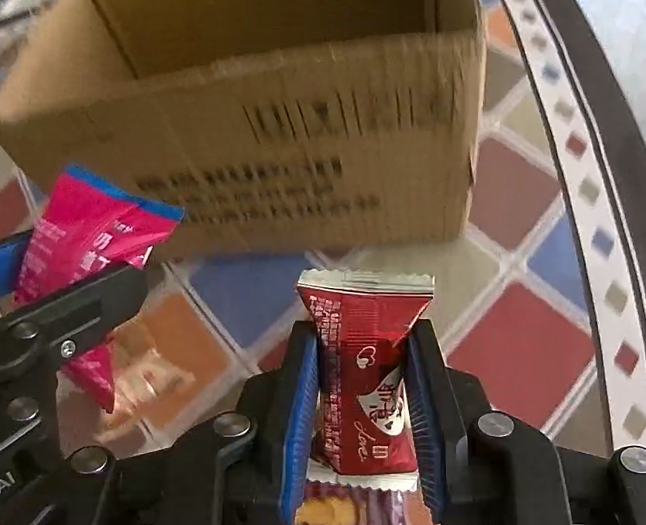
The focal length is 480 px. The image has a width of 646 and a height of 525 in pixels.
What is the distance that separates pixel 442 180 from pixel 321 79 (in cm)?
8.6

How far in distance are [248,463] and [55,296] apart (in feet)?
0.239

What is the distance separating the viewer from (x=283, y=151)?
199 mm

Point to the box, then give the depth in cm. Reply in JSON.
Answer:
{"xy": [262, 107], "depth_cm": 17.4}

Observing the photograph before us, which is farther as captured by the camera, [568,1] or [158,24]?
[568,1]

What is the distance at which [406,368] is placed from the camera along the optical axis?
0.111m

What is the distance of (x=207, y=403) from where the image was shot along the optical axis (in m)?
0.267

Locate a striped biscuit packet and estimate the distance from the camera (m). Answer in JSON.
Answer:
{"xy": [347, 521], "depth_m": 0.218}

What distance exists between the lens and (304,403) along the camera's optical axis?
91mm

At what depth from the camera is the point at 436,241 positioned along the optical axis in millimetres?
283

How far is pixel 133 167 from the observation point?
210 mm

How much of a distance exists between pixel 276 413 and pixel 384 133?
134 mm

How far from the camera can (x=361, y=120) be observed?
181 mm

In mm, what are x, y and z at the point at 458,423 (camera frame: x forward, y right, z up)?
(78, 23, -29)

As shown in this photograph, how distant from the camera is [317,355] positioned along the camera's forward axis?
0.371ft

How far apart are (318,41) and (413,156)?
156 mm

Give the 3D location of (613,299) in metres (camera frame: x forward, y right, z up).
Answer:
(0.244, 0.169, -0.026)

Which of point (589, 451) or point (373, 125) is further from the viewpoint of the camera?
point (589, 451)

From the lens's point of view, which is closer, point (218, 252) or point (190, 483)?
point (190, 483)

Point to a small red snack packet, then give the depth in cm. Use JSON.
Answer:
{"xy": [366, 370], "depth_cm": 11.3}
